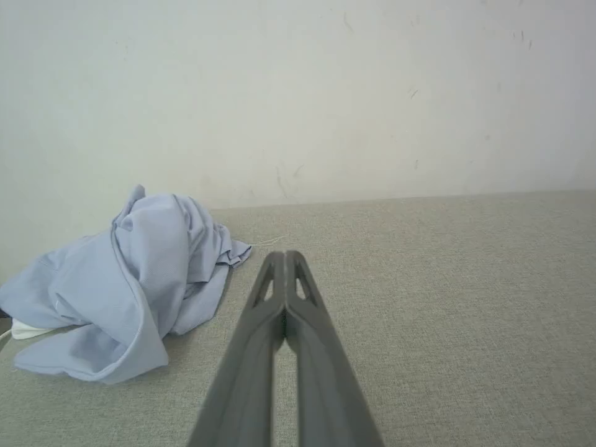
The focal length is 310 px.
Of the spot at column 469, row 413 and the spot at column 113, row 256, which lies nearer to the camera?
=> the spot at column 469, row 413
i need the depth for the garment located at column 128, row 297
In mm, please. No need to be exact.
=> approx. 220mm
What's the depth to the spot at column 400, row 312? In mm, please. No need to be exact.
=> approx. 269mm
How far apart are the spot at column 87, row 108 and the garment located at column 128, row 297 in real space, point to point? In mm, please. No need to be exact.
=> approx. 435mm
does the spot at column 457, row 249 sit further than 200mm away from the lens
Write 1 for yes and 0 for no.
=> 1
